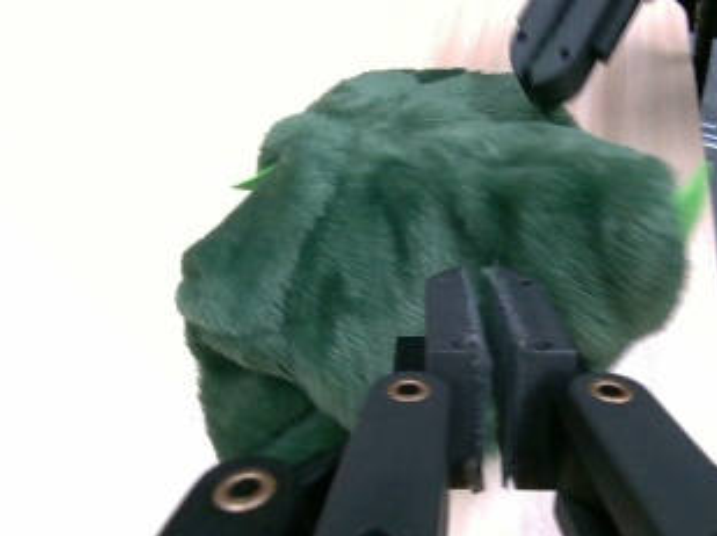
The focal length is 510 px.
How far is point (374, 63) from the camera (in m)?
0.279
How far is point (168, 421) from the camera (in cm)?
16.9
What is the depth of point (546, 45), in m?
0.152
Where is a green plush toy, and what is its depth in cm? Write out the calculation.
Pixel: (425, 179)
Edges: (184, 313), (663, 166)
Size in the image = sqrt((663 - 184)^2 + (313 - 166)^2) = 501 px
Actual size ≈ 12.7 cm
Distance from the camera = focal length * actual size / size in the image = 510 * 12.7 / 501 = 12.9 cm
